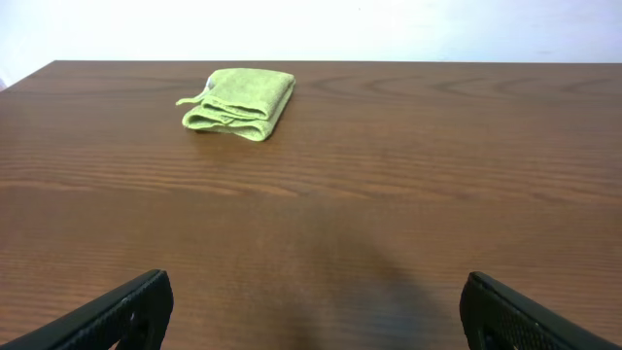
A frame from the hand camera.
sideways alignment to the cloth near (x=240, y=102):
3.6 inches left.
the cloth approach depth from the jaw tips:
12.7 inches.
